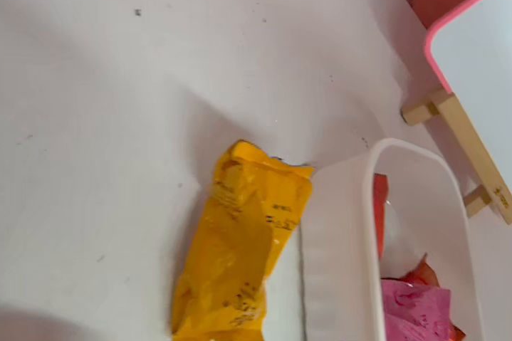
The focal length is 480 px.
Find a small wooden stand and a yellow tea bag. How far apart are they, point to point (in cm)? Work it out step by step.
Small wooden stand: pixel (442, 104), depth ≈ 47.0 cm
Yellow tea bag: pixel (262, 190), depth ≈ 24.4 cm
Gap in the image plane ≈ 18.4 cm
Depth gap = 47.0 - 24.4 = 22.6 cm
Straight-line distance = √(gap in the image plane² + depth gap²) = √(18.4² + 22.6²) = 29.1 cm
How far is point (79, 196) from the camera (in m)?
0.223
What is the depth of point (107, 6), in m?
0.260
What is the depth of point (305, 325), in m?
0.320
